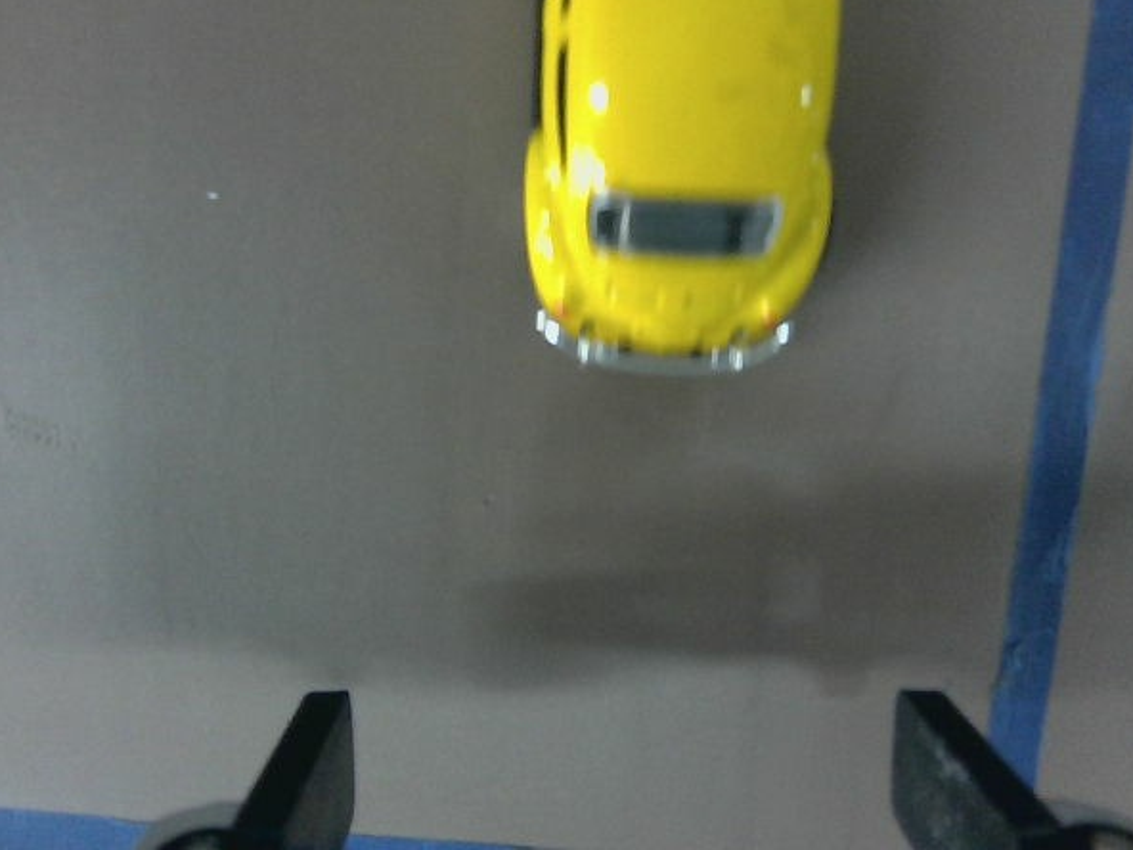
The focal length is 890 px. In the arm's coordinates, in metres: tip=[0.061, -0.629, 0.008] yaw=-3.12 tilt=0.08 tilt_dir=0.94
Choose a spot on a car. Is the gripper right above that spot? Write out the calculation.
Car: at (682, 144)
Going straight down, the gripper lands at: (615, 680)
Gap right in the picture ≈ 0.008 m
Gap up in the picture ≈ 0.097 m
Picture right, in the arm's axes = (cos(yaw), sin(yaw)) = (cos(-3.12), sin(-3.12)) = (-1.000, -0.022)
Picture up, in the arm's axes = (-sin(yaw), cos(yaw)) = (0.022, -1.000)
Move = gap right · picture right + gap up · picture up = 0.008 · (-1.000, -0.022) + 0.097 · (0.022, -1.000) = (-0.006, -0.097) m
New position = tip + move = (0.061, -0.629) + (-0.006, -0.097) = (0.055, -0.726) m
Length of the move = √((-0.006)² + (-0.097)²) = 0.097 m
Lined up (within 0.02 m)? 0.097 ≥ 0.02, so no
